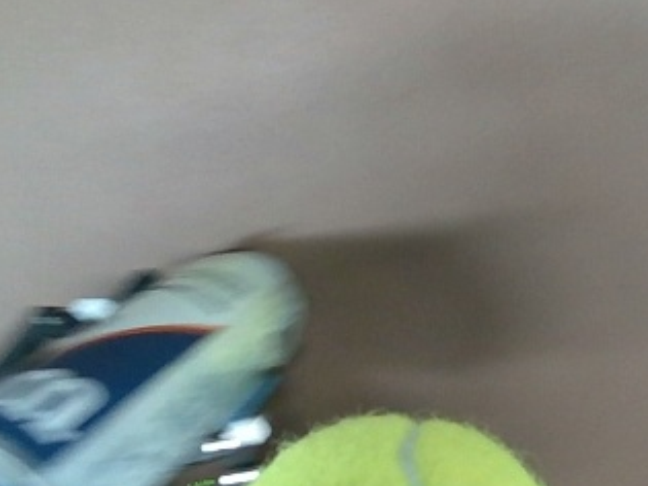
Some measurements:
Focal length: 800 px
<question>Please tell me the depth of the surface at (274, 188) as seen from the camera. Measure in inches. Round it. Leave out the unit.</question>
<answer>18</answer>
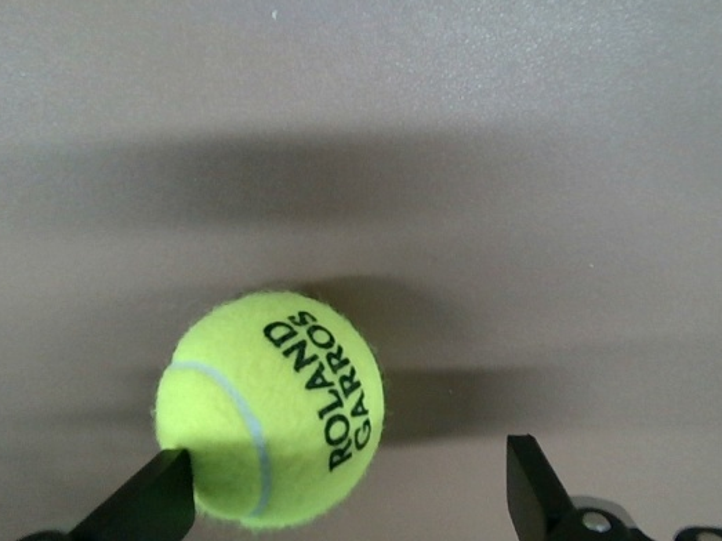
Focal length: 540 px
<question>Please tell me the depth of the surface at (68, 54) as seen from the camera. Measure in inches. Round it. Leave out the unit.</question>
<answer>7</answer>
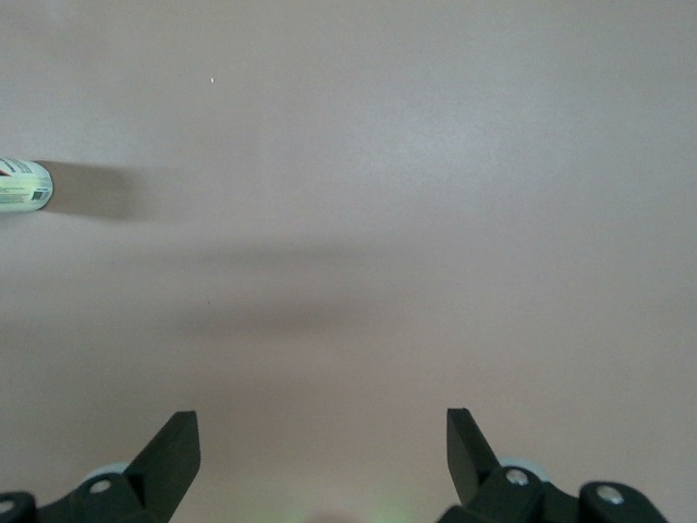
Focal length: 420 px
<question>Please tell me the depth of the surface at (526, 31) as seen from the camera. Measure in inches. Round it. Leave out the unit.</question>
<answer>22</answer>
